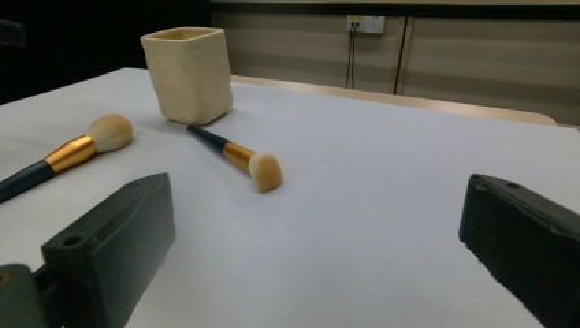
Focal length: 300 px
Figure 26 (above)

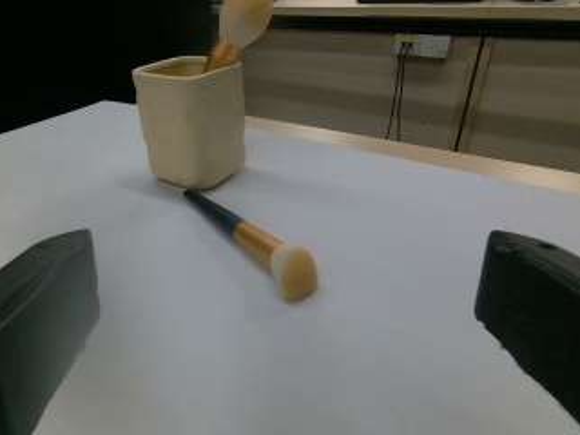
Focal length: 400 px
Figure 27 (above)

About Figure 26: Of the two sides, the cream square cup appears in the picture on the left.
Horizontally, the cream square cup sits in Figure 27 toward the left.
